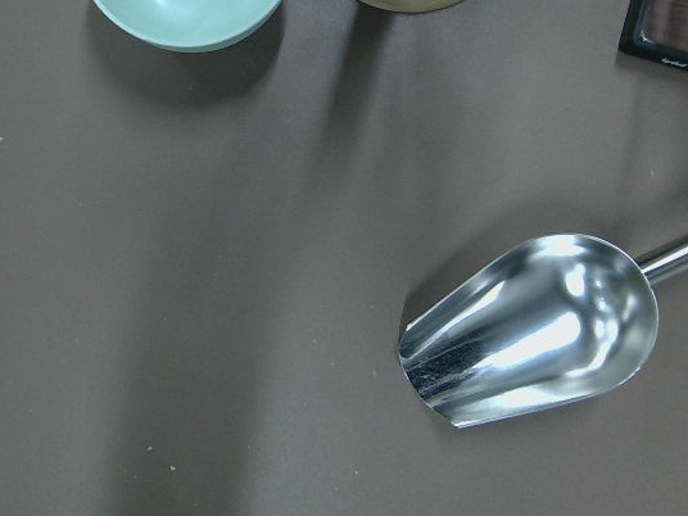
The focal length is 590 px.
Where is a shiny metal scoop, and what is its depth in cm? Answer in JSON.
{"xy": [553, 324], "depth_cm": 36.3}
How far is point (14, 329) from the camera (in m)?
0.39
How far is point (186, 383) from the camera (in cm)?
38.7
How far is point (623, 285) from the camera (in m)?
0.35
